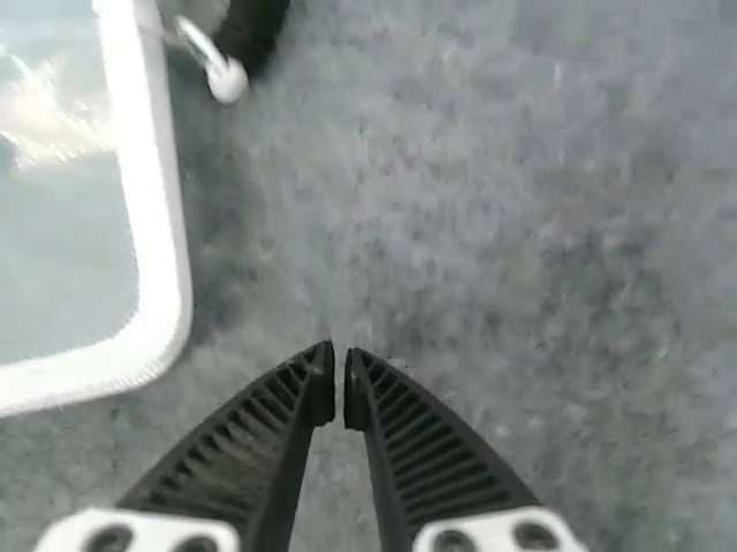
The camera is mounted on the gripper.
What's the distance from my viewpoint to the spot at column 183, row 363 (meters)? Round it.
Around 0.16 meters.
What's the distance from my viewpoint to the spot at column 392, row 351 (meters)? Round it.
Around 0.16 meters.
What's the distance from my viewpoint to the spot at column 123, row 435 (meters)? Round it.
Around 0.15 meters.
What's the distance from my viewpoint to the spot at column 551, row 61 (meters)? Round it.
Around 0.18 meters.
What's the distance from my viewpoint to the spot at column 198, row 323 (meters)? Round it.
Around 0.16 meters.
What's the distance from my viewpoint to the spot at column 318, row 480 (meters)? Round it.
Around 0.15 meters.
